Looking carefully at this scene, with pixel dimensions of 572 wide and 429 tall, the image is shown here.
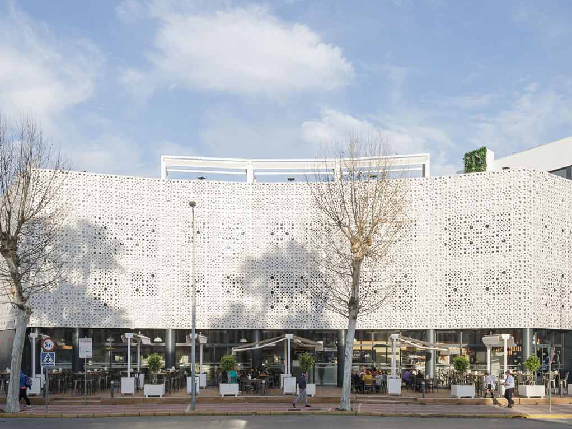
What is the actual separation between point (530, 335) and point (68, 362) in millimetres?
26764

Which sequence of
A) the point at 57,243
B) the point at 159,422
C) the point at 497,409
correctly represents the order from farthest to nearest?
the point at 57,243
the point at 497,409
the point at 159,422

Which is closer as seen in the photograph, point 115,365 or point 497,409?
point 497,409

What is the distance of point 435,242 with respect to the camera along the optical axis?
1637 inches

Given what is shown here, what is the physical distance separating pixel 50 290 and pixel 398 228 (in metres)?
20.7

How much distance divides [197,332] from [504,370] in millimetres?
18931

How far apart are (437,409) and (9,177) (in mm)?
20281

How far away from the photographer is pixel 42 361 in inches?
1120

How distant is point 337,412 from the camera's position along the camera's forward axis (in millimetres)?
27744

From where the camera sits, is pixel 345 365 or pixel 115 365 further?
pixel 115 365

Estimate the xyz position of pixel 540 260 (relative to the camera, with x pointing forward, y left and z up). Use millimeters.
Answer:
(39890, -14497, -2625)

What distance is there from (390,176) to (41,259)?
20.8m

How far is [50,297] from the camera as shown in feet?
134

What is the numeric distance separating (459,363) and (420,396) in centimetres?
250

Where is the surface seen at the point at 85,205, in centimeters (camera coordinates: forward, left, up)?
(4170, 1175, 50)

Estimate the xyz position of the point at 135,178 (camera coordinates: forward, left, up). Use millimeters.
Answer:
(42674, 9012, 2129)

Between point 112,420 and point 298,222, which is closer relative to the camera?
point 112,420

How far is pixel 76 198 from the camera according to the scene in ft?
136

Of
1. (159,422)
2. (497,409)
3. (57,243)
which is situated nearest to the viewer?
(159,422)

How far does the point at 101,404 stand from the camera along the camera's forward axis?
105ft

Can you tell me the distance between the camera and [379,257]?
113ft

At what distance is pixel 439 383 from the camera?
40.0 metres

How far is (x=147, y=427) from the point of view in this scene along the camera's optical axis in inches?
890
